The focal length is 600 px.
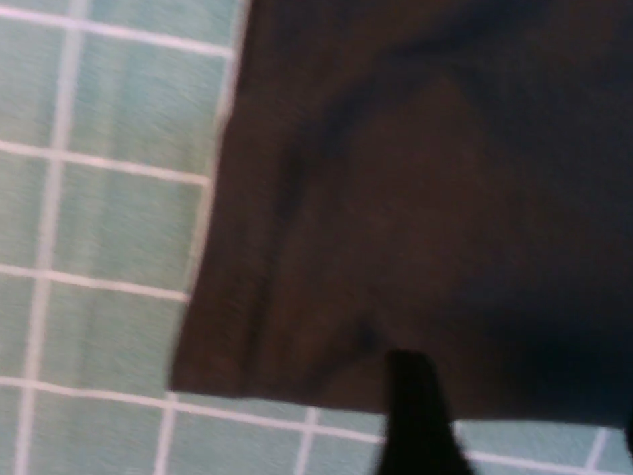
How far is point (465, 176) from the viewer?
0.610ft

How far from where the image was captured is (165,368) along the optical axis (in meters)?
0.20

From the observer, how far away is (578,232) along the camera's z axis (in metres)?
0.19

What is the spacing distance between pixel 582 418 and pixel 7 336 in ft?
0.63

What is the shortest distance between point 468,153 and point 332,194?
0.04 m

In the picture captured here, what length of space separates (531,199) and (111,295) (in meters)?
0.14

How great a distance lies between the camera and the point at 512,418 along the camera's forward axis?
203mm

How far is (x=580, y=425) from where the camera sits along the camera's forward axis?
206 millimetres

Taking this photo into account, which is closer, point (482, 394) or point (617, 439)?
point (617, 439)

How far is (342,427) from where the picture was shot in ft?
0.68

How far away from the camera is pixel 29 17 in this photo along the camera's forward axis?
17.9 centimetres

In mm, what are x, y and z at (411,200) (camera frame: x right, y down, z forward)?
(29, -11, 188)

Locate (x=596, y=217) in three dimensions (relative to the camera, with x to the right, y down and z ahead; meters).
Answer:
(0.085, -0.006, 0.186)

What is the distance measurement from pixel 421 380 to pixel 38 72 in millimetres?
149

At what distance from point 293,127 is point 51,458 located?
5.62 inches

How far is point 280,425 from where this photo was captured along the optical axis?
0.679 feet

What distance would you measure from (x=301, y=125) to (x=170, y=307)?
0.239ft

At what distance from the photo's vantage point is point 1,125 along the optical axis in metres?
0.19

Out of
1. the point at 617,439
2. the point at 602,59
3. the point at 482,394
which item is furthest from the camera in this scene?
the point at 482,394

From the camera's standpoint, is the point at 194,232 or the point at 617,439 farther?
the point at 194,232

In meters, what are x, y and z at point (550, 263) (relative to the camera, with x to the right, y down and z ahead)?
(0.072, 0.008, 0.189)

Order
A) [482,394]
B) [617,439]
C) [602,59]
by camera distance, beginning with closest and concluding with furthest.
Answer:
[617,439]
[602,59]
[482,394]
